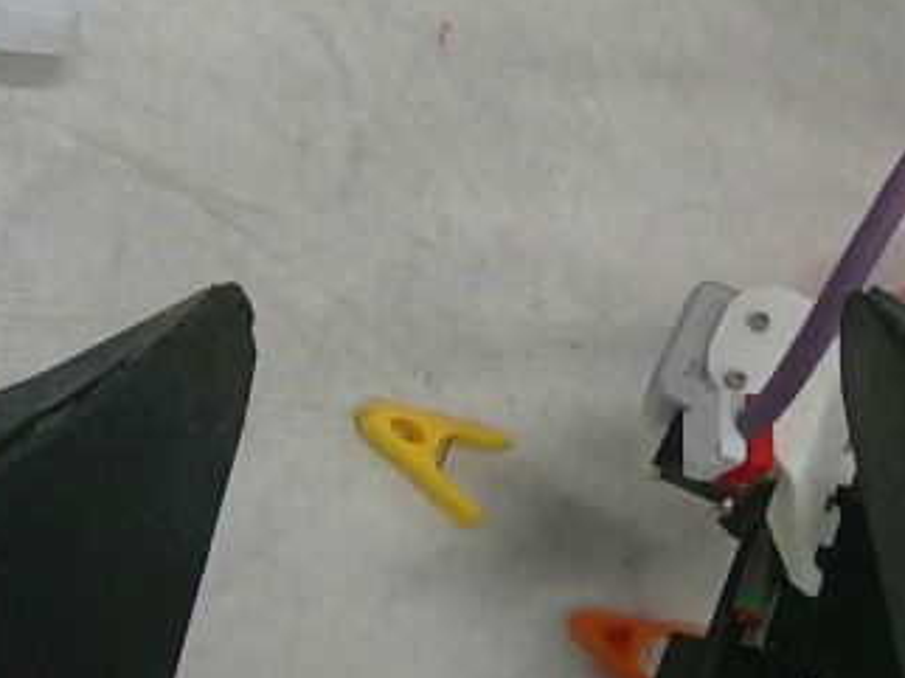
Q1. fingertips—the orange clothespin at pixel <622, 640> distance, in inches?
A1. 12.5

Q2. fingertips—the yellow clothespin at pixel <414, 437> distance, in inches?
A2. 10.3

